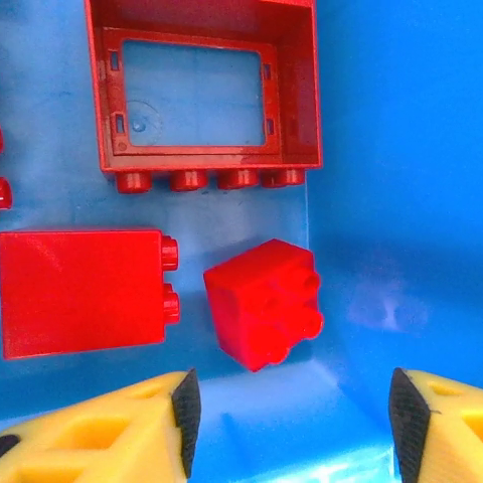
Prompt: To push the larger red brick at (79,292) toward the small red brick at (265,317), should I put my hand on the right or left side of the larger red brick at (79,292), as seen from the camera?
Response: left

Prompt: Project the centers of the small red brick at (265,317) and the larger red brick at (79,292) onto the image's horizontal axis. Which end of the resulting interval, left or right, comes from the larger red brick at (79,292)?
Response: left

